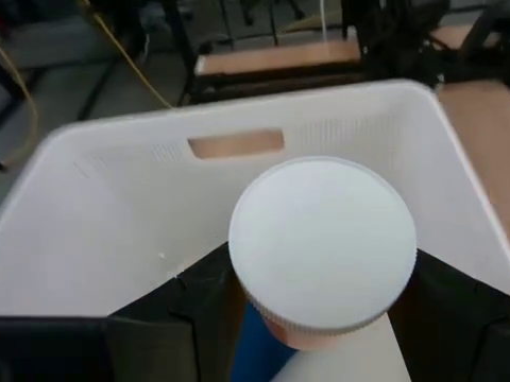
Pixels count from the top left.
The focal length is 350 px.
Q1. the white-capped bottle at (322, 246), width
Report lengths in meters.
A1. 0.043 meters

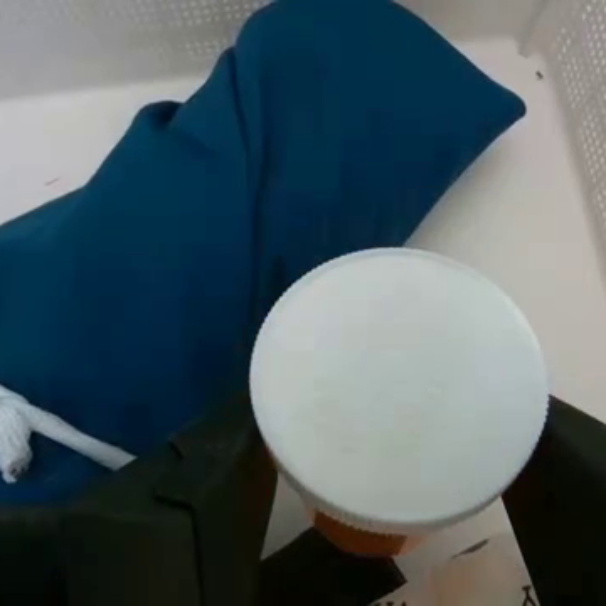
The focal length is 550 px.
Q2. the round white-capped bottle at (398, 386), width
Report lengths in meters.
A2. 0.044 meters

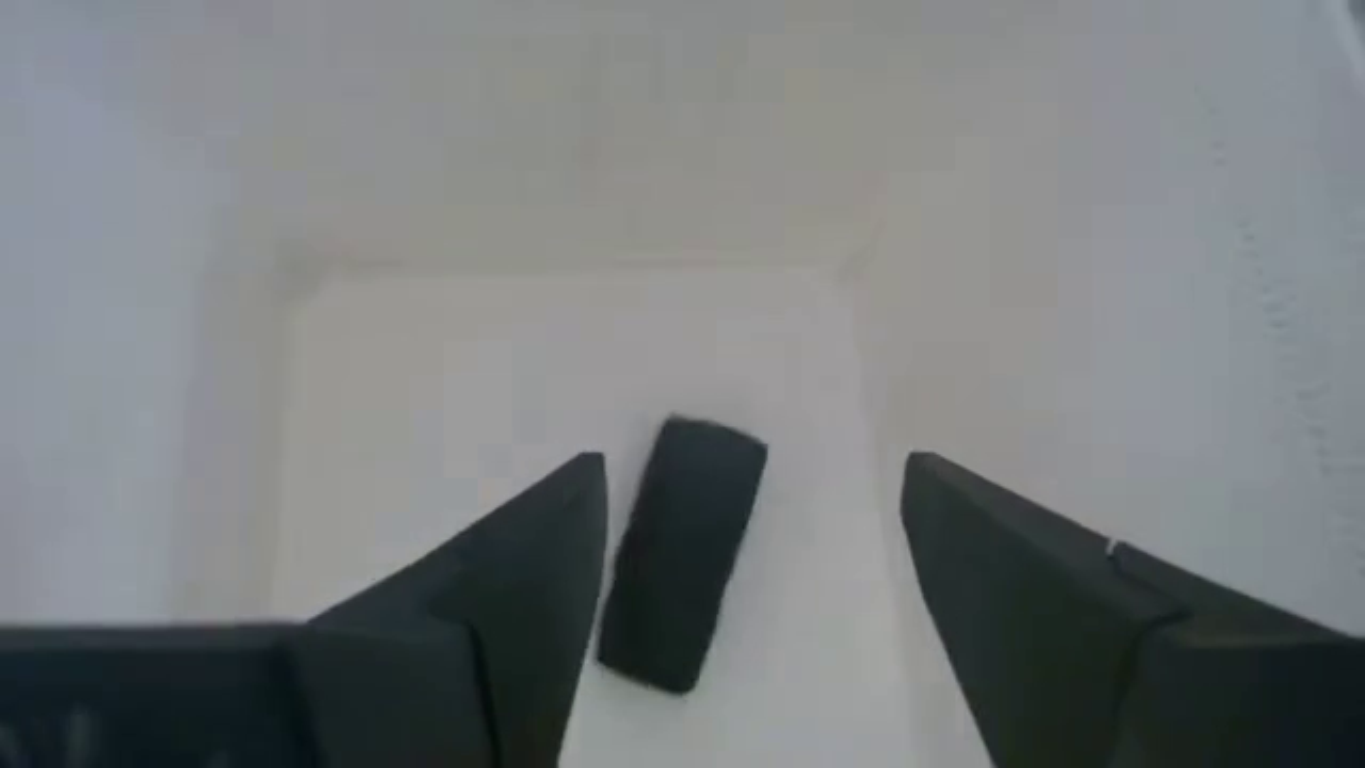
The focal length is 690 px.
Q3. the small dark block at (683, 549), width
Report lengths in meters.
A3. 0.044 meters

